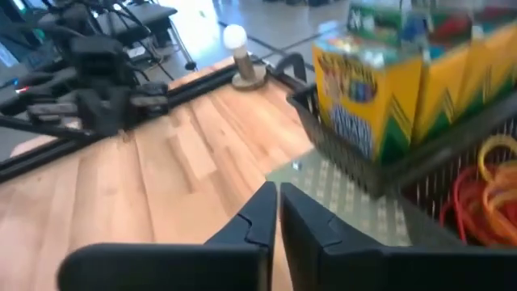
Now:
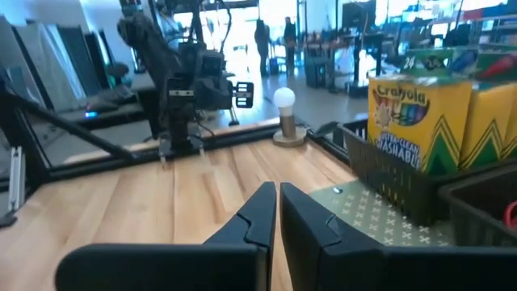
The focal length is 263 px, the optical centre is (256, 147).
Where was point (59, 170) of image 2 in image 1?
[8, 166]
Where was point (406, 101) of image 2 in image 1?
[354, 76]
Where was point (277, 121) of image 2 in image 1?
[233, 62]
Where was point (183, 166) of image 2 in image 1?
[145, 133]
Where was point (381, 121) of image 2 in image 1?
[331, 92]
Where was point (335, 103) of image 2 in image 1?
[295, 17]
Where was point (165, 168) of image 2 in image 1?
[125, 139]
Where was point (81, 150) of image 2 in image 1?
[24, 138]
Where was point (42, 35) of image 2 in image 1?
out of view
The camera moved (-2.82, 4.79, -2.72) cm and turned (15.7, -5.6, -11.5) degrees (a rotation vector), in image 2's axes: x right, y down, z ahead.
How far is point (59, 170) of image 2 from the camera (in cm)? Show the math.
In image 1: (8, 166)
Lens distortion: small
Without the rotation = (8, 166) rotated by (-15.7, 5.6, 11.5) degrees = (40, 190)
Parallax in y = 190 - 170 = 20 px
Pixels from centre = 190 - 147 = 43 px
Depth = (focal length * move down - pixels from centre * move ahead) / parallax = (263 * 4.79 - 43 * (-2.72)) / 20 = (1259.77 - (-116.96)) / 20 = 1376.73 / 20 = 68.8 cm
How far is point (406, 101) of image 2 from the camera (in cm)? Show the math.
In image 1: (354, 76)
Lens distortion: small
Without the rotation = (354, 76) rotated by (-15.7, 5.6, 11.5) degrees = (387, 172)
Parallax in y = 172 - 101 = 71 px
Pixels from centre = 172 - 147 = 25 px
Depth = (focal length * move down - pixels from centre * move ahead) / parallax = (263 * 4.79 - 25 * (-2.72)) / 71 = (1259.77 - (-68)) / 71 = 1327.77 / 71 = 18.7 cm
